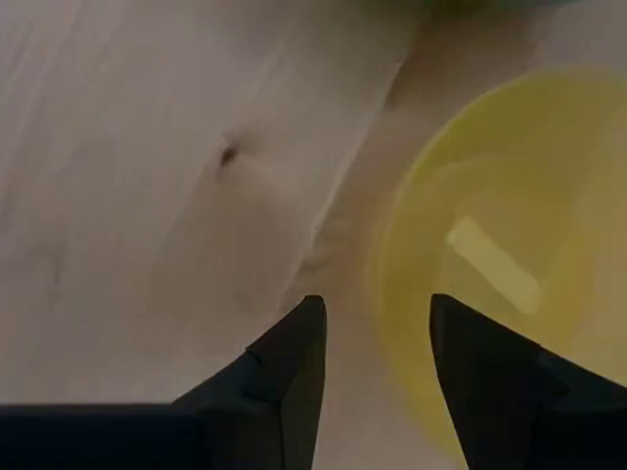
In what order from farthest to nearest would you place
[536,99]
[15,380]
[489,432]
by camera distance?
1. [536,99]
2. [15,380]
3. [489,432]

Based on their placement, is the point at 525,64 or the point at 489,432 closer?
the point at 489,432

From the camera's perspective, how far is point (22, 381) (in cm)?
13.9

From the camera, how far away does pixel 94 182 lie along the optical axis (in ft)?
0.46

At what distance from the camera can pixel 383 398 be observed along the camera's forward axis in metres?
0.16

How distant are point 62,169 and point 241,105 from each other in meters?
0.06

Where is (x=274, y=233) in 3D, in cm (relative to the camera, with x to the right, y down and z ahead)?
(-1.3, -0.1, 14.9)

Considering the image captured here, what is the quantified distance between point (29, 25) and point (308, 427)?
0.477ft

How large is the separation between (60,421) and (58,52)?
13.9 cm

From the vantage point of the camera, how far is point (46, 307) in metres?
0.14

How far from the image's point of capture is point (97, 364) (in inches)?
5.58

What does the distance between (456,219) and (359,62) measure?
68 millimetres

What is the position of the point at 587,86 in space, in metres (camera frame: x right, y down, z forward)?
(0.112, -0.061, 0.164)

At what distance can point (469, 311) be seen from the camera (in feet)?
0.30

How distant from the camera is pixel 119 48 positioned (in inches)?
5.53

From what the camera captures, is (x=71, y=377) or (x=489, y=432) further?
(x=71, y=377)

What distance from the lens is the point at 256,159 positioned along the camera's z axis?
14.7 cm
